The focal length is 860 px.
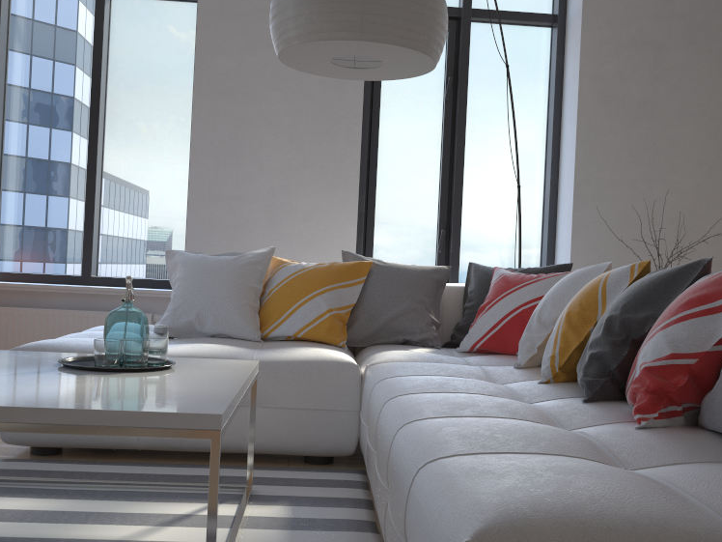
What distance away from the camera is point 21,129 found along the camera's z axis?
5.46 m

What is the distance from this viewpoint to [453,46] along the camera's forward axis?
5.55m

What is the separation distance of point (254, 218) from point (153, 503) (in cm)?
263

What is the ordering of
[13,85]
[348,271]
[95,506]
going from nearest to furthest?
[95,506] → [348,271] → [13,85]

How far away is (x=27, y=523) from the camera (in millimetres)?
2400

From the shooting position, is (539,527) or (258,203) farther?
(258,203)

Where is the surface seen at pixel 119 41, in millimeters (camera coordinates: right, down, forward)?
(-1539, -1464, 5490)

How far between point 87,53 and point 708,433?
474 centimetres

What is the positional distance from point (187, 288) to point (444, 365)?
1411 mm

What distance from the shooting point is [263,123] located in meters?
5.07

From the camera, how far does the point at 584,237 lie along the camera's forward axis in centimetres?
516

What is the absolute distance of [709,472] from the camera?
58.0 inches

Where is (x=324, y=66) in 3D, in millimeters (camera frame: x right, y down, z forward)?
(-125, -709, 2969)

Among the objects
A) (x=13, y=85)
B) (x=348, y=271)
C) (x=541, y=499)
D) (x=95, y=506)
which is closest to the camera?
(x=541, y=499)

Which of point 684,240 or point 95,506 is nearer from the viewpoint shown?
point 95,506

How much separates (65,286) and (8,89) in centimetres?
138

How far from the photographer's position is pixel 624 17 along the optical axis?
17.0 ft

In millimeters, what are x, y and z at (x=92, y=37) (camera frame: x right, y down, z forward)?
(-1708, -1485, 5481)

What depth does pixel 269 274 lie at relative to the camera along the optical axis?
13.4 feet

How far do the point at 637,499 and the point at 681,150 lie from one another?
4362mm

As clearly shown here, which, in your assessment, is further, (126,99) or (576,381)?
(126,99)

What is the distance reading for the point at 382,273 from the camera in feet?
13.2

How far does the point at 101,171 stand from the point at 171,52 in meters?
0.88
